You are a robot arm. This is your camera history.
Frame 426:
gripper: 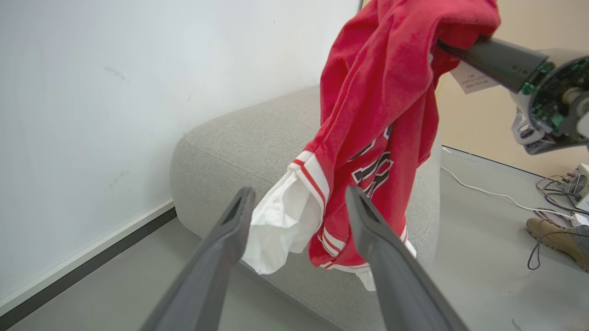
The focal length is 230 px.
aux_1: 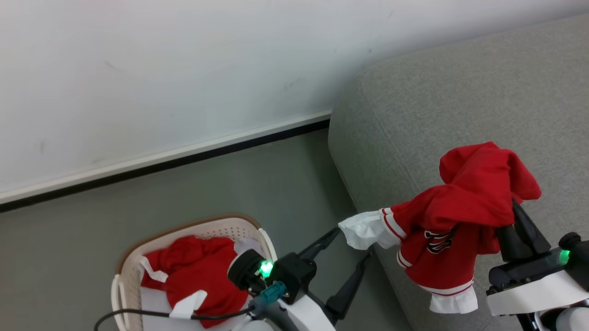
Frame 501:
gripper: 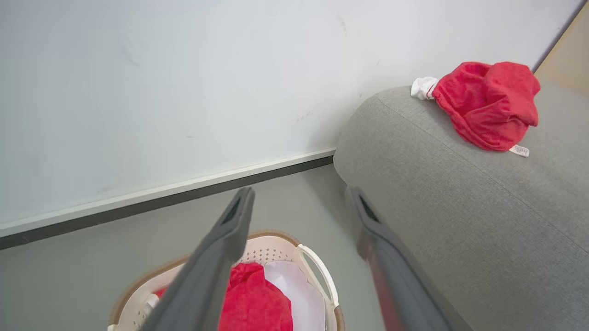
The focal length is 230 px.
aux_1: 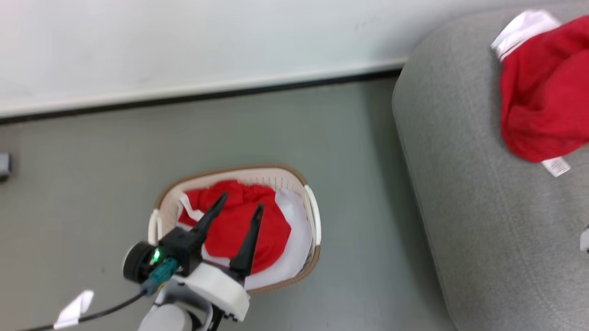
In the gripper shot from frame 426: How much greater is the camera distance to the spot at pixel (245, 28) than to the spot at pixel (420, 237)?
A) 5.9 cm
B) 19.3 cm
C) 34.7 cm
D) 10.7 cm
C) 34.7 cm
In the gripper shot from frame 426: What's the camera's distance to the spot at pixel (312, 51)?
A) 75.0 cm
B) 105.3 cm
B) 105.3 cm
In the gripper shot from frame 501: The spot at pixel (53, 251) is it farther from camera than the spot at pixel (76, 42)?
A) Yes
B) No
A) Yes
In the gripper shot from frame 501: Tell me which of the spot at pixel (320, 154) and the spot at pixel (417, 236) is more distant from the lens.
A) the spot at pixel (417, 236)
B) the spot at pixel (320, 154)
B) the spot at pixel (320, 154)
